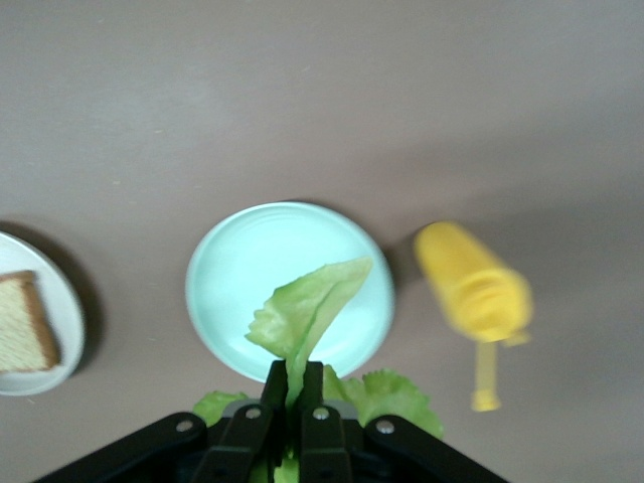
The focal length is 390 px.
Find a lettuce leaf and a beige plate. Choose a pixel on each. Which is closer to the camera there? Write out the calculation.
Lettuce leaf: pixel (306, 307), depth ≈ 14.9 cm
Beige plate: pixel (15, 377), depth ≈ 44.0 cm
Compare the depths: 14.9 < 44.0
Answer: lettuce leaf
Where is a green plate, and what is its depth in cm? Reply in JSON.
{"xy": [226, 302], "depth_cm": 40.4}
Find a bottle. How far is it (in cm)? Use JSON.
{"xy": [472, 292], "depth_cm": 24.0}
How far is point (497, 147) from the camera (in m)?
0.346
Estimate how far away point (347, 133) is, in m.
0.353
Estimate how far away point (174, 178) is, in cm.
37.7
